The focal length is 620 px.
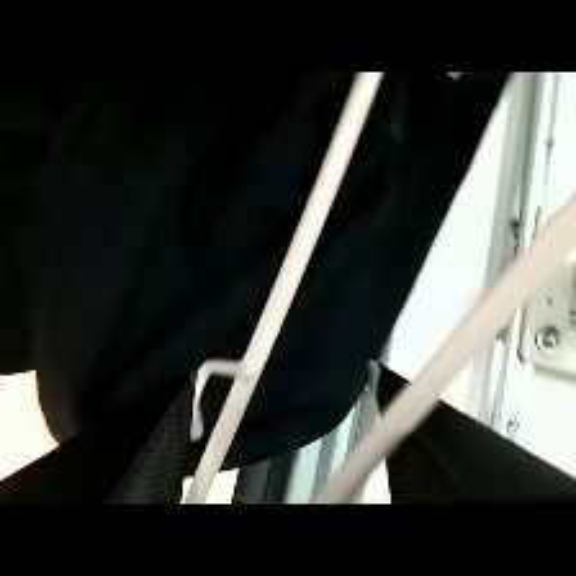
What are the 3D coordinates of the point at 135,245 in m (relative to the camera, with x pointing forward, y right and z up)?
(0.259, -0.056, 0.022)

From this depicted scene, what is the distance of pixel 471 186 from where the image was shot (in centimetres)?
39.2

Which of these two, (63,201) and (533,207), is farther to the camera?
(533,207)

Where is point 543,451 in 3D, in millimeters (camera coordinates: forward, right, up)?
(406, 181, -101)

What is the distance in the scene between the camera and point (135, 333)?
26.4 centimetres

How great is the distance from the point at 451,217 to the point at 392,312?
96mm

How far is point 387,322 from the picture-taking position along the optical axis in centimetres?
32.3

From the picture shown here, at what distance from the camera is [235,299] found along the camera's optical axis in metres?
0.280

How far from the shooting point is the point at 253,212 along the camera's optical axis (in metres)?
0.286

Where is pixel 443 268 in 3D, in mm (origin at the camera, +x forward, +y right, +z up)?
(384, 108, 18)

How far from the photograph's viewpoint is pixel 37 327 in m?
0.260

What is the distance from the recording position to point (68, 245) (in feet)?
0.838

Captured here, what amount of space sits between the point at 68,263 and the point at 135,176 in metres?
0.046

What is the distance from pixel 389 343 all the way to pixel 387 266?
0.205 ft

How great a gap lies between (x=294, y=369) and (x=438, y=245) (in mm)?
142

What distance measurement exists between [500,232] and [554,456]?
0.501 ft

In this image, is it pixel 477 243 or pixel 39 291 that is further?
pixel 477 243

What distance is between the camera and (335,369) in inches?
12.04

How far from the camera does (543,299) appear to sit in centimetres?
40.1

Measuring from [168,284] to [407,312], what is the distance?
0.541 ft
